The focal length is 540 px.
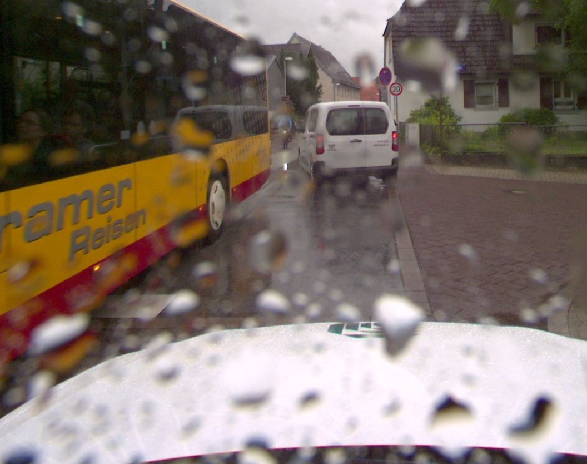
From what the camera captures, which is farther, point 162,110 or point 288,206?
point 288,206

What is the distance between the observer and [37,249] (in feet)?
11.2

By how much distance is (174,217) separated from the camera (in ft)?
18.2

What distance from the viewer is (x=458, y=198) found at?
31.0 ft

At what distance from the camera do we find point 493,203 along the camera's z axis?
9048mm

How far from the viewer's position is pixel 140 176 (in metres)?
4.67

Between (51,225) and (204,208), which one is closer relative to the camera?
(51,225)

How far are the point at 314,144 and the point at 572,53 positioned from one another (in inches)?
710

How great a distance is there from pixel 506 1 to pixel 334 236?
1435 cm

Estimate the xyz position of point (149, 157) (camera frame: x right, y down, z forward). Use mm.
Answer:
(-1211, -655, 4845)

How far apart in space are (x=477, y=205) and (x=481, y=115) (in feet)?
52.2

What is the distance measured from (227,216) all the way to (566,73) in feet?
63.1

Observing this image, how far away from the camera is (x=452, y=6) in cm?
2461

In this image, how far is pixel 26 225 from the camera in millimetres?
3168

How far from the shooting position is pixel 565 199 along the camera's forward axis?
9297 mm

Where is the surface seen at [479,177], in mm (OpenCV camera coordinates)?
(4357, -1201, 12068)

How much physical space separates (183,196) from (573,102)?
22536mm

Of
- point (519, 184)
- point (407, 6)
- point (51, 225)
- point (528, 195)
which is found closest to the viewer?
point (51, 225)

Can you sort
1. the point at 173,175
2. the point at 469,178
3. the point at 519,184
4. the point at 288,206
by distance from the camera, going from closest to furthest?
the point at 173,175
the point at 288,206
the point at 519,184
the point at 469,178

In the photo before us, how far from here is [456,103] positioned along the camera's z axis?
23.2 meters

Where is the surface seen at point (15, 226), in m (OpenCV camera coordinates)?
(-1.45, -0.06, 3.17)

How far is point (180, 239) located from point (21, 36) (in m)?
3.09

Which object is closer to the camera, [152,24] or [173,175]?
[152,24]
